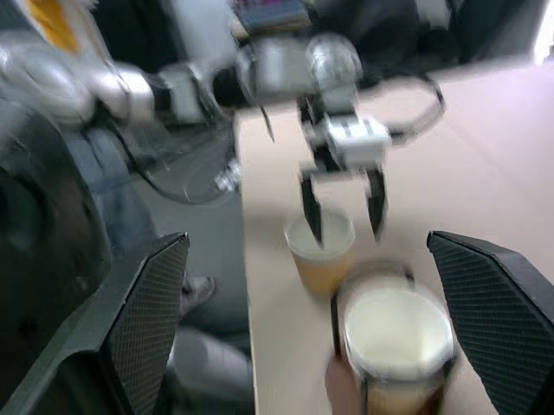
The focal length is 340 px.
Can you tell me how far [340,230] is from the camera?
1.192ft

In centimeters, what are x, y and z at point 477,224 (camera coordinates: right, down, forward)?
(25.7, 2.1, 42.7)

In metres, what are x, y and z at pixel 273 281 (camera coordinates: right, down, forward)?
(0.001, 0.088, 0.412)

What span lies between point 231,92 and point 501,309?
365mm

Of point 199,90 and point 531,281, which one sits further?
point 199,90

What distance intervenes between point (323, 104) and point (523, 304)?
1.029ft

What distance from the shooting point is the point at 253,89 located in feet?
1.179

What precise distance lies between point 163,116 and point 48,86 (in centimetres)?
12.5

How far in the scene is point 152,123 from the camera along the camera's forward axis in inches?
16.52

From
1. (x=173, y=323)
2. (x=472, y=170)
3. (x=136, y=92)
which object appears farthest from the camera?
(x=472, y=170)

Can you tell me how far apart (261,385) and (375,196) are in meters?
0.222

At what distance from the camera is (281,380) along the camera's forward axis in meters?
0.326

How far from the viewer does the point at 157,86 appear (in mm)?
407

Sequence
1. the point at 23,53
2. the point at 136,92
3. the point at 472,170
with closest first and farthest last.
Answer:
1. the point at 23,53
2. the point at 136,92
3. the point at 472,170

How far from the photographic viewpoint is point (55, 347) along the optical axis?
0.189 ft

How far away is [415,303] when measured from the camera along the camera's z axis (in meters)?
0.257

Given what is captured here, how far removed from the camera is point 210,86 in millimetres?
397

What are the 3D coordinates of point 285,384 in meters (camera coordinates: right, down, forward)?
(0.012, 0.167, 0.322)

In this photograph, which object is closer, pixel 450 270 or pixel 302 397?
pixel 450 270

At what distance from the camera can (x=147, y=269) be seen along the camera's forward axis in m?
0.073

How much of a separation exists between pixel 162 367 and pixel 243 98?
1.133 feet

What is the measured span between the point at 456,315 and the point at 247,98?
1.093 ft
